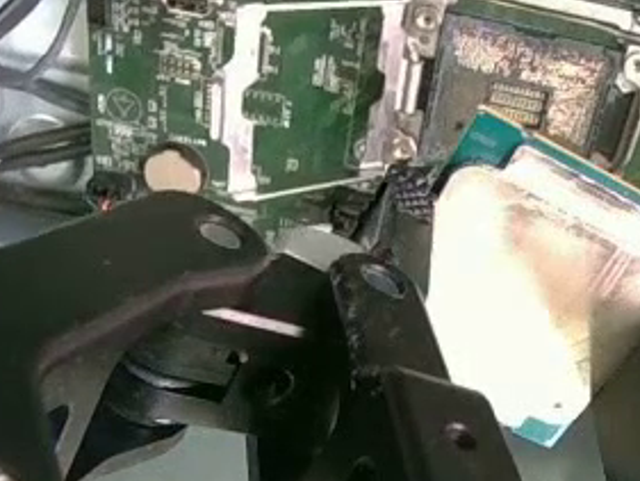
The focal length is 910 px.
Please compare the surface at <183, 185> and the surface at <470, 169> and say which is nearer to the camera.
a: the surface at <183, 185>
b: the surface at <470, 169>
b: the surface at <470, 169>
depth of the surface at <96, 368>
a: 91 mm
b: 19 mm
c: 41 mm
a: 91 mm
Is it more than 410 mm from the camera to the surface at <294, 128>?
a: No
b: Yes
a: No
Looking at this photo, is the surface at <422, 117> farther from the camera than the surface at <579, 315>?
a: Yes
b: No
a: Yes
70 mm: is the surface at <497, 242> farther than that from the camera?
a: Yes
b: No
a: Yes
